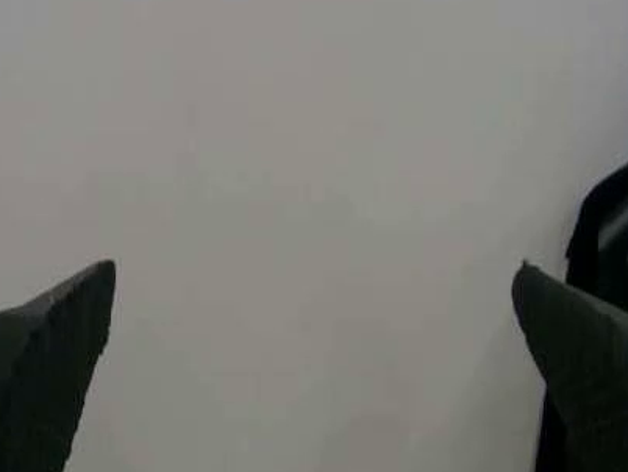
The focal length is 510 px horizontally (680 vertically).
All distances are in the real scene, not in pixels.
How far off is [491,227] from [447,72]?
0.360 feet

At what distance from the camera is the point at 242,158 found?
45.5 cm

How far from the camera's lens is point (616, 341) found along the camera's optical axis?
0.10 metres

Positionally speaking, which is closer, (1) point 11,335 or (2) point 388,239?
(1) point 11,335

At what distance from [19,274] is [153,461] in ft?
0.63

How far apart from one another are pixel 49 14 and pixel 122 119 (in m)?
0.09

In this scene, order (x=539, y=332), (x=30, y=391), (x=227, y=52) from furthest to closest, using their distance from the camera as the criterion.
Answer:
(x=227, y=52)
(x=539, y=332)
(x=30, y=391)

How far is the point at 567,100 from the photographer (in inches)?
17.83

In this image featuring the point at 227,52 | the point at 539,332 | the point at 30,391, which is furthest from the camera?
the point at 227,52

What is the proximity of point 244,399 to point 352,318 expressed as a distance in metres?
0.12

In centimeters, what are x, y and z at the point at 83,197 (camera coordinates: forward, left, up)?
(45.7, 21.4, 2.7)

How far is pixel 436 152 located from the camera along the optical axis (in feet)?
1.50

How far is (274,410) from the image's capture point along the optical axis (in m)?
0.49

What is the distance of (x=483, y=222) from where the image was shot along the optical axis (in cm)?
46.8

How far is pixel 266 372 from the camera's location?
1.601 ft

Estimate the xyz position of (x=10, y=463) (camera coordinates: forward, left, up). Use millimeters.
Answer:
(79, 51, -28)

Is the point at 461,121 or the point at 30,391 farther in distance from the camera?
the point at 461,121

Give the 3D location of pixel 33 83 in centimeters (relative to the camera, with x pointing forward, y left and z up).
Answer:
(43.9, 25.0, 10.2)

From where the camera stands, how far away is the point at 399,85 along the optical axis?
0.45m

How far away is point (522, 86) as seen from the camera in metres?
0.45

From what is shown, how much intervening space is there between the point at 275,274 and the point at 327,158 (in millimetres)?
92

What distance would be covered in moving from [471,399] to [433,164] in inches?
6.85

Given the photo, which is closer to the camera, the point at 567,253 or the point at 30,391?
the point at 30,391
